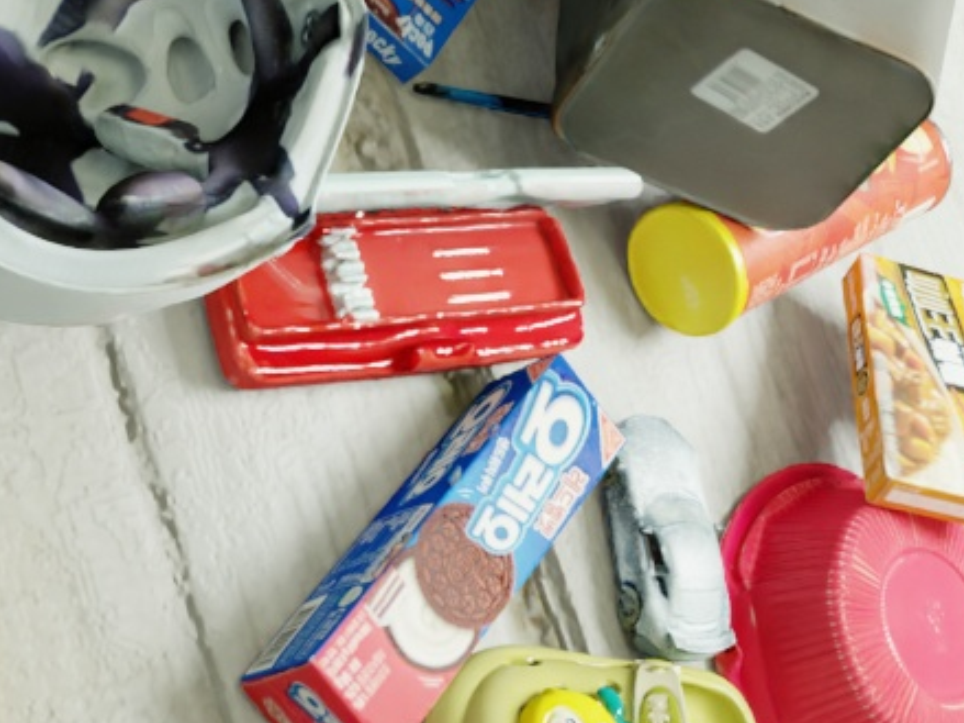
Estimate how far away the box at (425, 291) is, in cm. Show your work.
Opposite edges: (219, 362), (642, 181)
Actual span across the line of sight ≈ 20.7 cm
Span in the image = sqrt((642 - 219)^2 + (362 - 181)^2) = 460 px
Focal length ≈ 2010 px
Depth = focal length * actual span / span in the image = 2010 * 20.7 / 460 = 90.5 cm
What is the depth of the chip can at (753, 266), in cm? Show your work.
Opposite edges: (629, 283), (950, 184)
Actual span across the line of sight ≈ 18.2 cm
Span in the image = sqrt((950 - 629)^2 + (283 - 184)^2) = 336 px
Depth = focal length * actual span / span in the image = 2010 * 18.2 / 336 = 108.9 cm
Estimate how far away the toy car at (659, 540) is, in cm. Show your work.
Opposite edges: (648, 415), (686, 664)
Actual span across the line of sight ≈ 12.1 cm
Span in the image = sqrt((686 - 648)^2 + (664 - 415)^2) = 252 px
Depth = focal length * actual span / span in the image = 2010 * 12.1 / 252 = 96.5 cm
